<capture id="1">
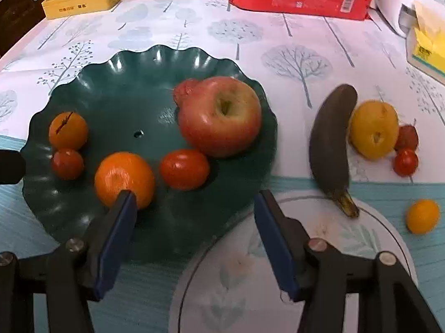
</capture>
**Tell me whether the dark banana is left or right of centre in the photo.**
Right

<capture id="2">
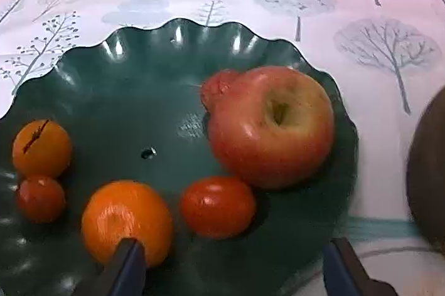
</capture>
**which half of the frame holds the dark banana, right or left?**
Right

